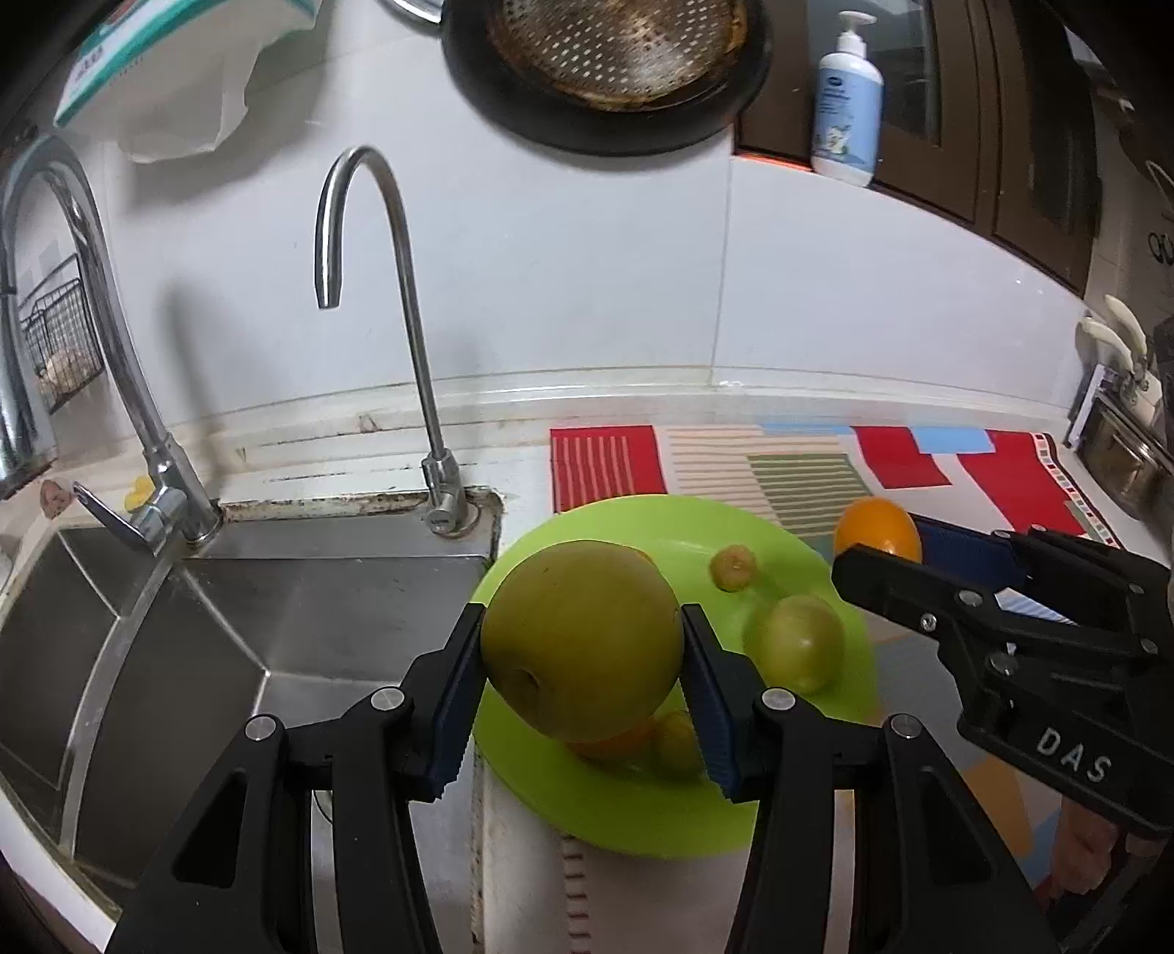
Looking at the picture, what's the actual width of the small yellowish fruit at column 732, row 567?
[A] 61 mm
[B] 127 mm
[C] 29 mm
C
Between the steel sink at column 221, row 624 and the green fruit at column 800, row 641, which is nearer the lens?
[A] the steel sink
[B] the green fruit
B
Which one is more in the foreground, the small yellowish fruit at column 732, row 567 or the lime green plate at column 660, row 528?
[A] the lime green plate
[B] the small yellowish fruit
B
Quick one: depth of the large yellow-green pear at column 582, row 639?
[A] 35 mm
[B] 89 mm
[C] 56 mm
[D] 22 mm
B
